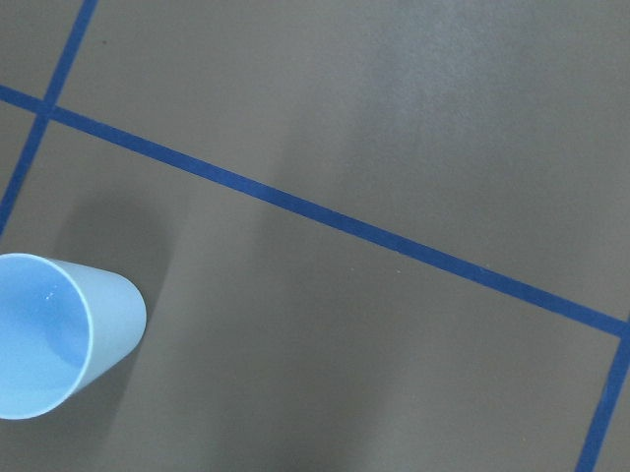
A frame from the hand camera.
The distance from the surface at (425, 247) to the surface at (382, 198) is 4 cm.
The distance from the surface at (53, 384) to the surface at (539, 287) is 29 cm.
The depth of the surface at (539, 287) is 28 cm.
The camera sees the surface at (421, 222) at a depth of 28 cm.
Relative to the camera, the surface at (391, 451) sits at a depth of 28 cm.
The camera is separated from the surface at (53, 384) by 25 cm.
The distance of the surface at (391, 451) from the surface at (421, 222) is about 14 cm.
